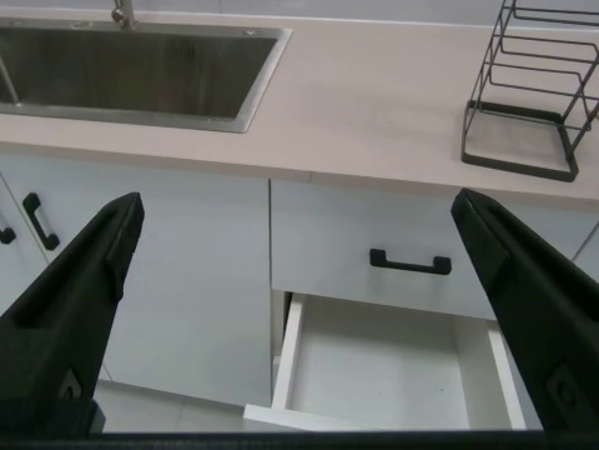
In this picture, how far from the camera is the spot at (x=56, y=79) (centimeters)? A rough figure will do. 91 cm
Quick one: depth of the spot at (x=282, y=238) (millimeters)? 554 mm
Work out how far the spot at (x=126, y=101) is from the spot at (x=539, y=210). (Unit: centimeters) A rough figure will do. 85 cm
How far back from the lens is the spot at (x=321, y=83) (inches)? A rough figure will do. 26 in
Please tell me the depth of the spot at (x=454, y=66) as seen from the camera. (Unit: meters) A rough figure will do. 0.72 m
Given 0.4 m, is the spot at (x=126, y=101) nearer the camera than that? nope
